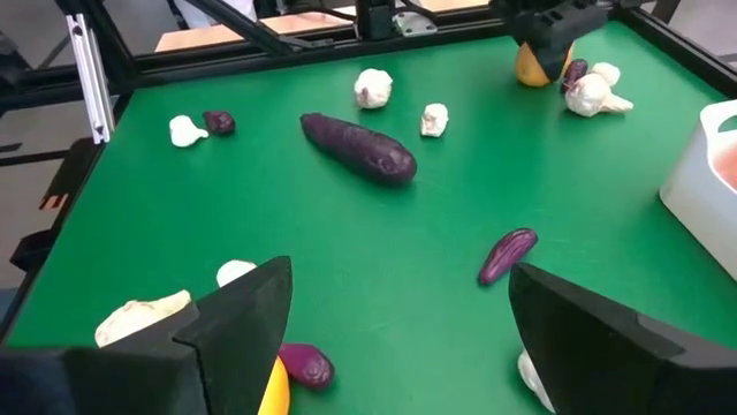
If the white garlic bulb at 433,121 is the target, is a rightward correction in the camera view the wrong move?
No.
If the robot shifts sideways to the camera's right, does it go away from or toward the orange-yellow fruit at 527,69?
Toward.
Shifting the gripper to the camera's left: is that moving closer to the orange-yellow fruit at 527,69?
No.
